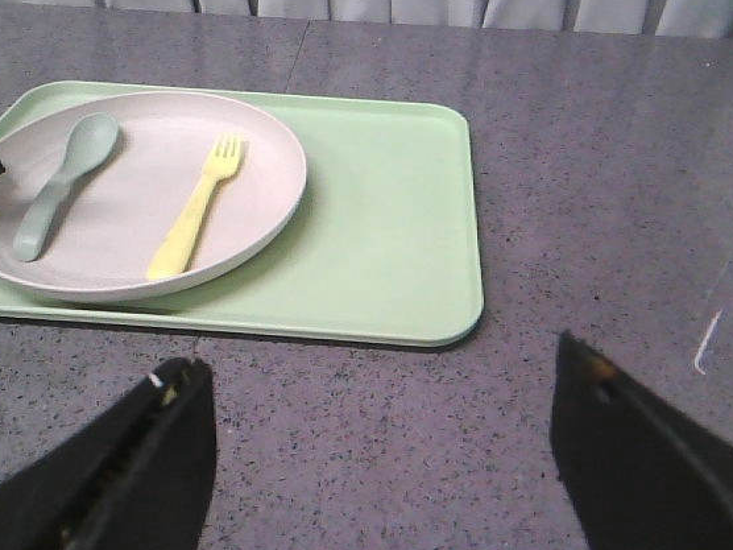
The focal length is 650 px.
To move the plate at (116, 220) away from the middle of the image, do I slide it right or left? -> left
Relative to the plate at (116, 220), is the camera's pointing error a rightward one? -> yes
